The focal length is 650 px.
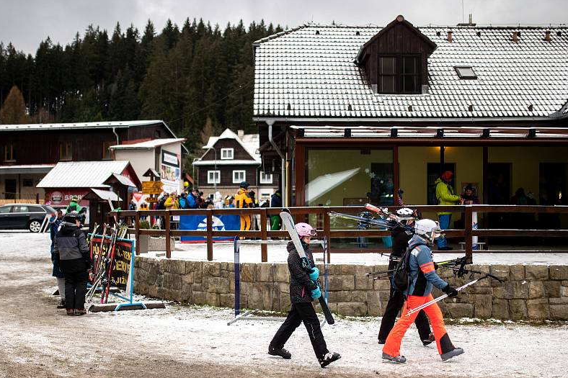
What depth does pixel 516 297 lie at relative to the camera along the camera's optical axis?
10.4 metres

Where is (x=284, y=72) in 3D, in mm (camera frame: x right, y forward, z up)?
(11, 20406, 3648)

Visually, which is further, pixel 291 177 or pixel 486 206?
pixel 291 177

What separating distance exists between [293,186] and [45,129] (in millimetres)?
35184

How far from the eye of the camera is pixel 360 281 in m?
10.7

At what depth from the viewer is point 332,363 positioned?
24.4ft

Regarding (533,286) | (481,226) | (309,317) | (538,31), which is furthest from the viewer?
(538,31)

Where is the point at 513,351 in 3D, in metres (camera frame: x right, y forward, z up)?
(2.88, 8.18, -2.03)

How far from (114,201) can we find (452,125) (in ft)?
44.7

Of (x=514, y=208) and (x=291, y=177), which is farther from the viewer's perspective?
(x=291, y=177)

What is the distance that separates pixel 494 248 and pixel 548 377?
8.33 metres

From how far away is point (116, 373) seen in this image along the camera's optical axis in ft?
22.2

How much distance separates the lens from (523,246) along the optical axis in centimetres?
1508

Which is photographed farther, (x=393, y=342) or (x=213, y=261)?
(x=213, y=261)

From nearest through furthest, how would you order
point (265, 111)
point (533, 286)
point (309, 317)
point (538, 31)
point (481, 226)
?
point (309, 317) < point (533, 286) < point (481, 226) < point (265, 111) < point (538, 31)

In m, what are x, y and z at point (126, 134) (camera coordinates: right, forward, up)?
(-11.38, 47.20, 3.96)

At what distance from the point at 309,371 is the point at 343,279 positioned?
3.65 m

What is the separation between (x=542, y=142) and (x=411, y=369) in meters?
8.99

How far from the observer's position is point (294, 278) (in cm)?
768

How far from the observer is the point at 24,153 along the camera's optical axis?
48521 mm

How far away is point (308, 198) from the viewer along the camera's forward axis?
48.3 ft

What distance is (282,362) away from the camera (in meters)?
7.54

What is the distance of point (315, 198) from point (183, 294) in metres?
4.22
